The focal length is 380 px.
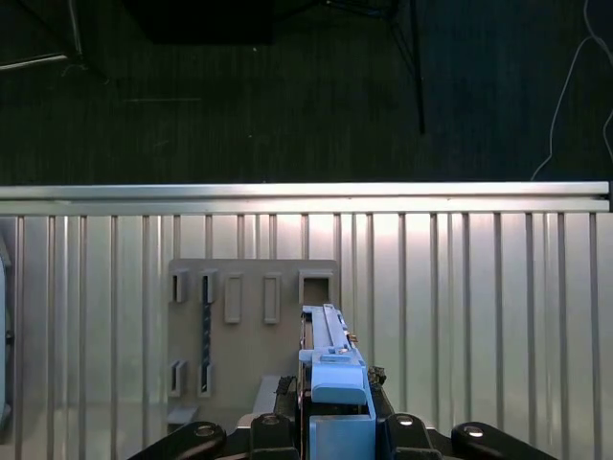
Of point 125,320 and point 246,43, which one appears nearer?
point 125,320

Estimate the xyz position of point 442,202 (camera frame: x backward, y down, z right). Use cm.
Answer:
(-46.9, -4.0, 17.0)

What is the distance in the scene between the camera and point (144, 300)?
0.467m

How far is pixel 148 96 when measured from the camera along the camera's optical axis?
1282 millimetres

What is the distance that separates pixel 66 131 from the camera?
1281 mm

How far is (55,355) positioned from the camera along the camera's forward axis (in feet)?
1.530

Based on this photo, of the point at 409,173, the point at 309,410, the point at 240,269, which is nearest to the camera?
the point at 309,410

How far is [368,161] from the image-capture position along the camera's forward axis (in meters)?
1.274

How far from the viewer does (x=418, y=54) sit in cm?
113.9

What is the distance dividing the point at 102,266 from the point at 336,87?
1.036 metres

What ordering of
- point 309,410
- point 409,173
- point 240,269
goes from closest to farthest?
point 309,410 → point 240,269 → point 409,173

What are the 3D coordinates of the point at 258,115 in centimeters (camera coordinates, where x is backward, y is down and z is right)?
(-127.9, -40.4, -15.8)

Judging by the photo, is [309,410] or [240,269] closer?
[309,410]

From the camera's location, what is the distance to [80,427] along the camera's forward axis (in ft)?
1.522

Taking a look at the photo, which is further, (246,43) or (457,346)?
(246,43)

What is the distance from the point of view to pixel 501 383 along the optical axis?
465 millimetres

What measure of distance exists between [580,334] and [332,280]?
0.322 meters

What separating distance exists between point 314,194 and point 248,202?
0.082 meters

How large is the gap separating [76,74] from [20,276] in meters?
1.098

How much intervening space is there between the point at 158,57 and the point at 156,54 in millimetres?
12

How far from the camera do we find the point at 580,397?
46.3 centimetres

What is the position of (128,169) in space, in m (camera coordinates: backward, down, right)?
(-1.277, -0.224, -0.596)

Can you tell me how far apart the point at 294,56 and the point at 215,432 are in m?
1.352
